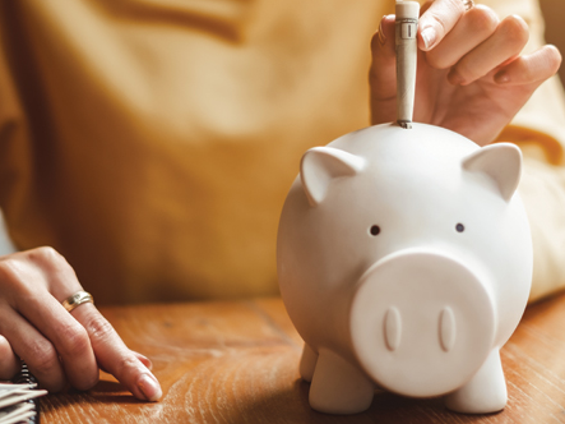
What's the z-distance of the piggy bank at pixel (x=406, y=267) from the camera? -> 512 millimeters
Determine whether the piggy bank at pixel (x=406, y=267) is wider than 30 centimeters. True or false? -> false
